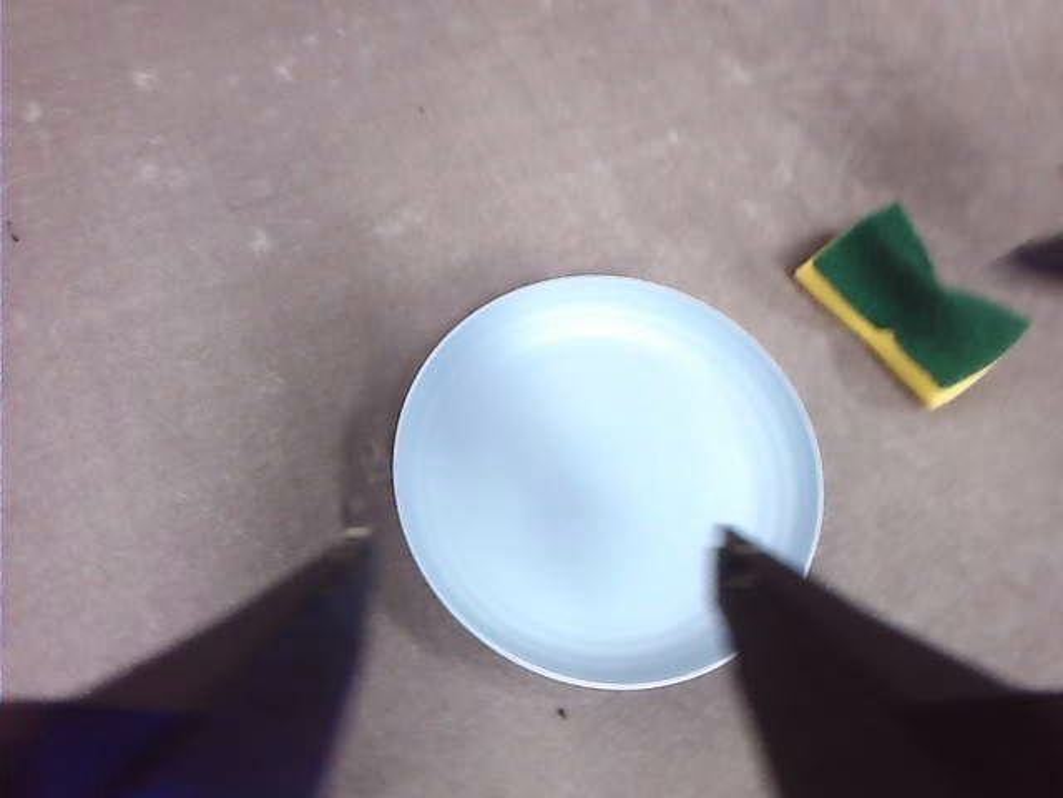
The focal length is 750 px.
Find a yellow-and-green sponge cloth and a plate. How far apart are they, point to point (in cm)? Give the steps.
Yellow-and-green sponge cloth: at (939, 336), depth ≈ 38.9 cm
Plate: at (595, 423), depth ≈ 38.5 cm
Difference in the image plane ≈ 18.2 cm
Depth difference = 38.9 - 38.5 = 0.4 cm
Straight-line distance = √(difference in the image plane² + depth difference²) = √(18.2² + 0.4²) = 18.2 cm
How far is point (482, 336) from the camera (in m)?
0.38
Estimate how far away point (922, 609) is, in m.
0.36
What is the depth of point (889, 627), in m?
0.10
